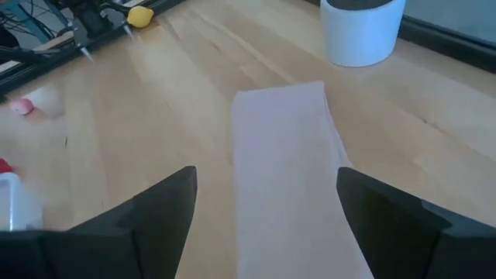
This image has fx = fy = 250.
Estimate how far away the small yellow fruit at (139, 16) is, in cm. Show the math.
Actual span ~ 5.1 cm
Endpoints: (128, 13), (150, 20)
Span in the image = sqrt((150 - 128)**2 + (20 - 13)**2) = 23 px
Depth = focal length * actual span / span in the image = 250 * 5.1 / 23 = 55.4 cm
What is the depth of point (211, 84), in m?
0.381
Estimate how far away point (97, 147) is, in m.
0.359
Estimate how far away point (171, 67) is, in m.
0.442
